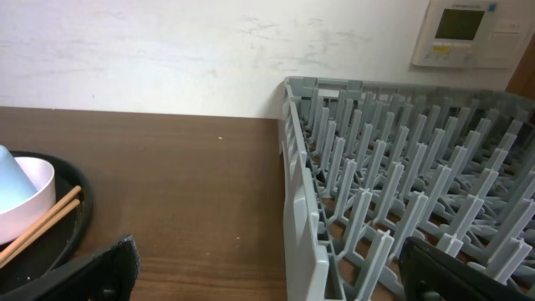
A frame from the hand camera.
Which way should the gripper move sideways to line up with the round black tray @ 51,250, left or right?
Left.
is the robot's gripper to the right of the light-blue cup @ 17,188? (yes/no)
Yes.
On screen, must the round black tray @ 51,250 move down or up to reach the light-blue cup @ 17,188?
Up.
